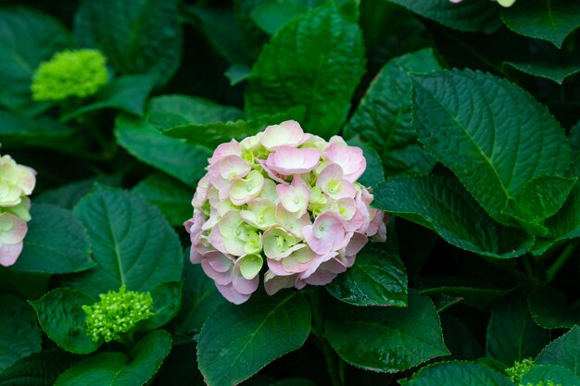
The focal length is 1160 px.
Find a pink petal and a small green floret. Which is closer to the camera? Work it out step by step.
Pink petal: at (232, 293), depth ≈ 75.5 cm
Small green floret: at (69, 75), depth ≈ 105.7 cm
Compare the depths: 75.5 < 105.7
Answer: pink petal
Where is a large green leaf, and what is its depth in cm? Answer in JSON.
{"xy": [495, 144], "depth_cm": 82.4}
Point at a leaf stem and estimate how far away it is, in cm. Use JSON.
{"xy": [561, 261], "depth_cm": 83.1}
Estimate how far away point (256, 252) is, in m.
0.730
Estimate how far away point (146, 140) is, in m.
1.008
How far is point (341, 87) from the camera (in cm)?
93.8
